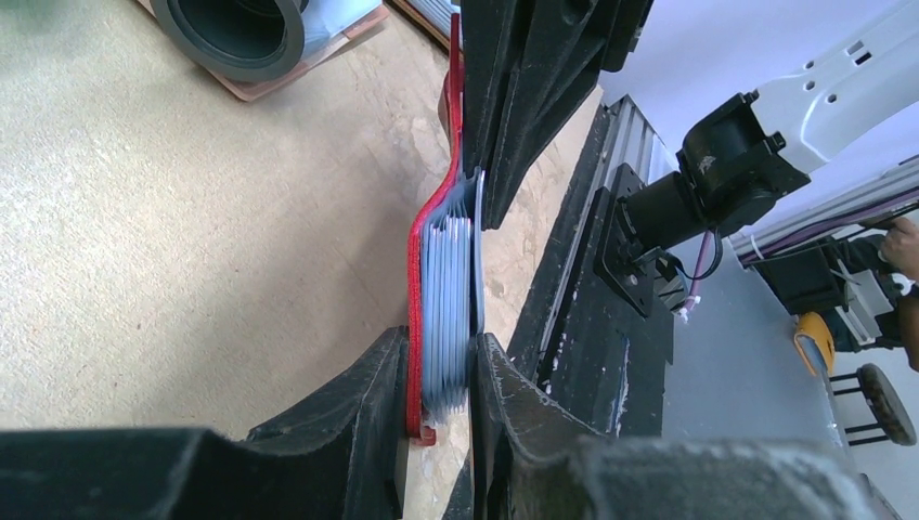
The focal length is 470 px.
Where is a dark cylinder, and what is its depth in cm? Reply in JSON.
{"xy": [664, 219], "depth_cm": 42.0}
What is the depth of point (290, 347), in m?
0.19
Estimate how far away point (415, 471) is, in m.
0.20
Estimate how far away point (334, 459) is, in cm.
6.1
